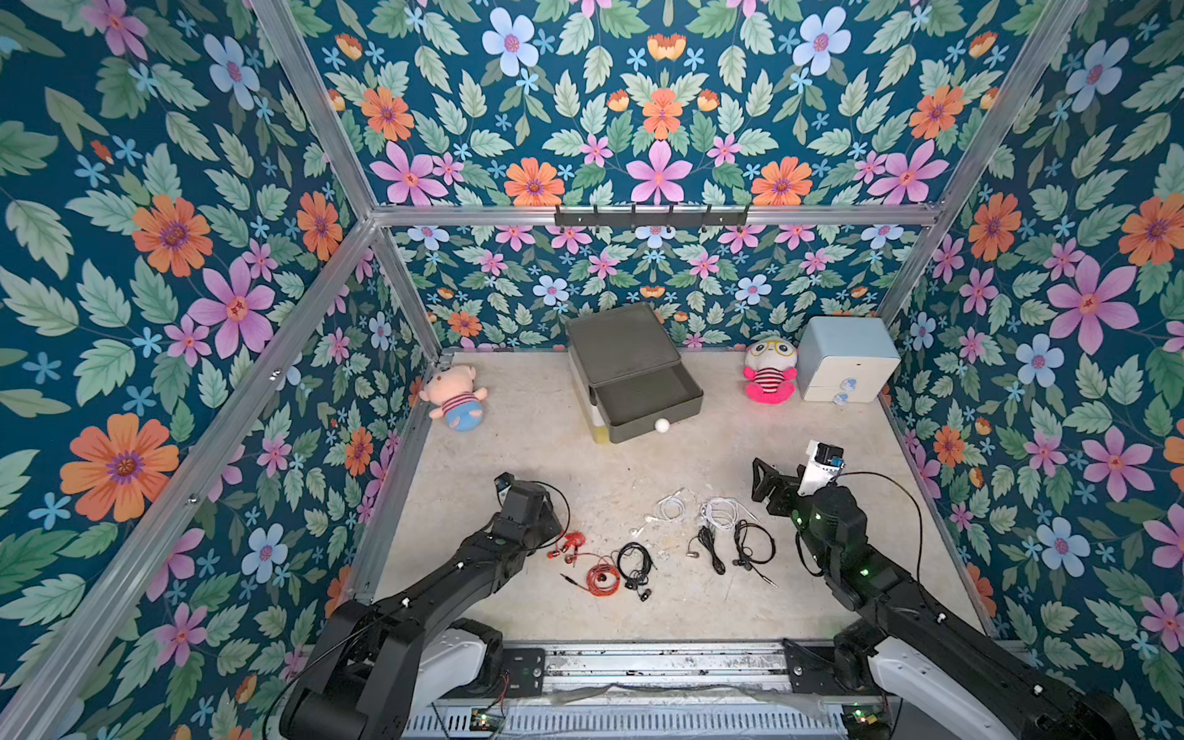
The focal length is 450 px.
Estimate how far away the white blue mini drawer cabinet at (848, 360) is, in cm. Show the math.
True size ≈ 20.0 cm
Edges: (848, 318), (848, 402)
Size in pixels = 402 − 318 = 84 px
Depth = focal length × true size ÷ size in pixels = 450 × 20.0 ÷ 84 = 107.1 cm
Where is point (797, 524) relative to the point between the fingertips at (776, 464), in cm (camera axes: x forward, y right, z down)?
-12.1, -0.6, 7.5
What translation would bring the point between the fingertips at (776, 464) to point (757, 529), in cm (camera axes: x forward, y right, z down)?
8.3, -1.0, 14.5
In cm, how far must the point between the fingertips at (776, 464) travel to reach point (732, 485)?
17.3
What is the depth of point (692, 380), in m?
0.904
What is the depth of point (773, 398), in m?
1.076
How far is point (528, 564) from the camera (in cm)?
87.1
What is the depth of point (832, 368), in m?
1.021
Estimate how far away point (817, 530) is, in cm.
63.4
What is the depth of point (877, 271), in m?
1.074
